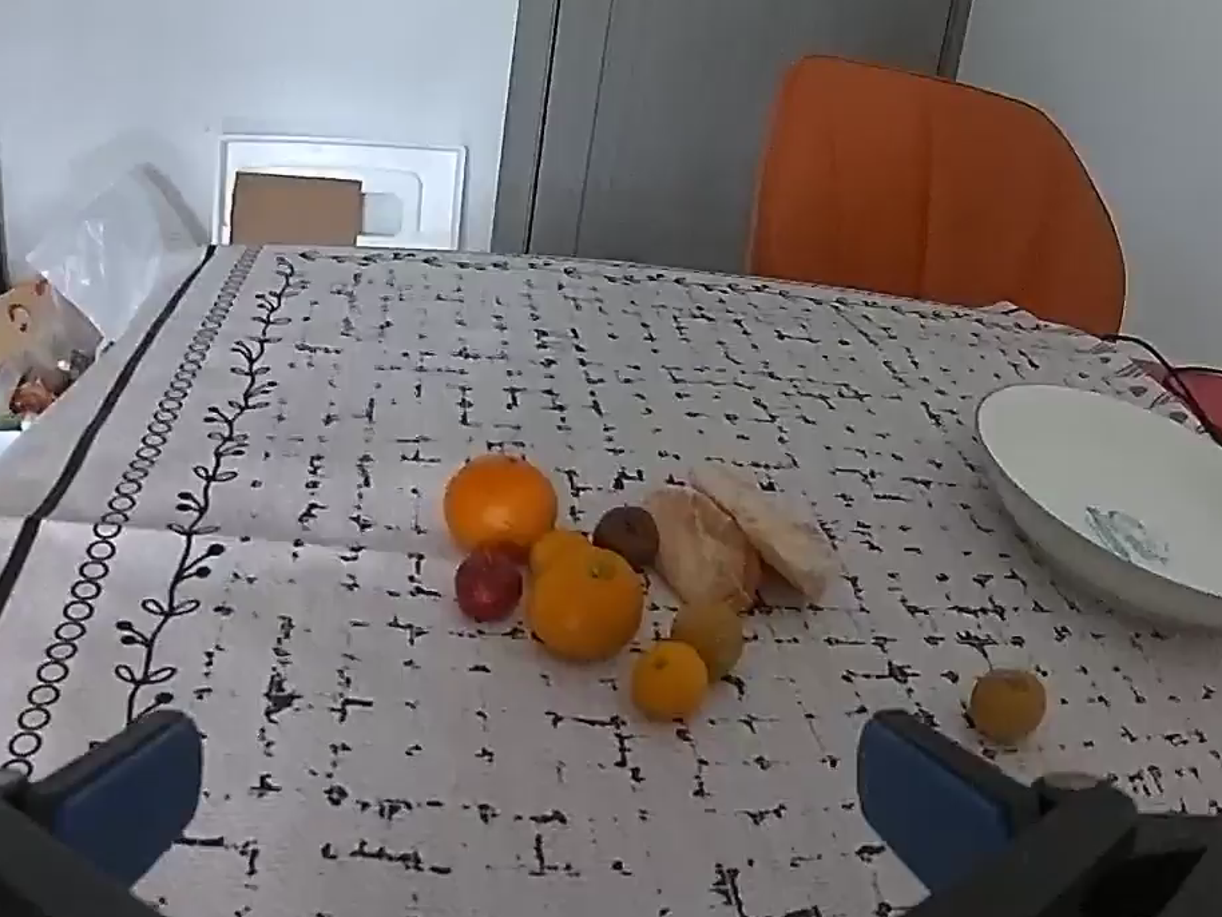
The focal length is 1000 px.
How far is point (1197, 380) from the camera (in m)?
0.714
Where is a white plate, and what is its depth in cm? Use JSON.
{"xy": [1127, 497], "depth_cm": 48.1}
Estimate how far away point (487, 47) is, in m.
1.726
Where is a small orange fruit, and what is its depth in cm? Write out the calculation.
Location: (495, 497)
Edge pixels: (443, 499), (556, 505)
Apparent span = sqrt((556 - 443)**2 + (505 - 499)**2) = 113 px
Real span ~ 4.3 cm
Distance from the camera = focal length * real span / apparent span = 1000 * 4.3 / 113 = 38.1 cm
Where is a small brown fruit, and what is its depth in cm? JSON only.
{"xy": [1008, 702], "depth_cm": 31.5}
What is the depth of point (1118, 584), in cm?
37.9
